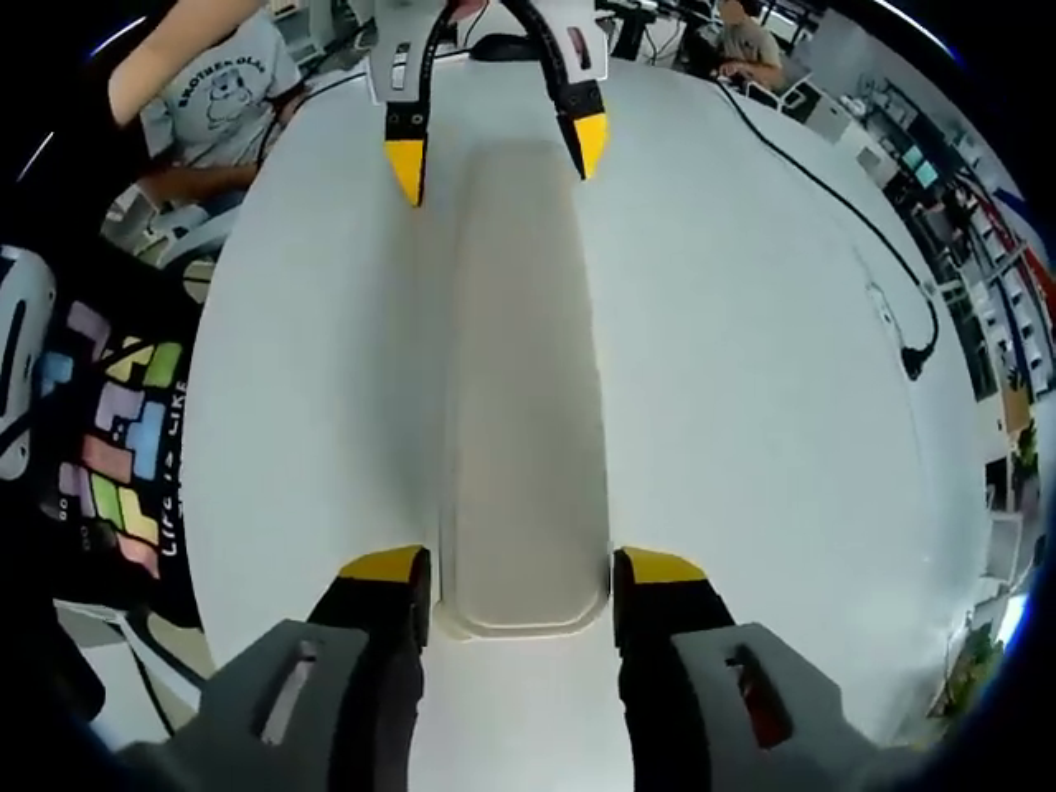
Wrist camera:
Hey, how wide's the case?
5.1 cm
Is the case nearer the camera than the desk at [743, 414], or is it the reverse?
the case
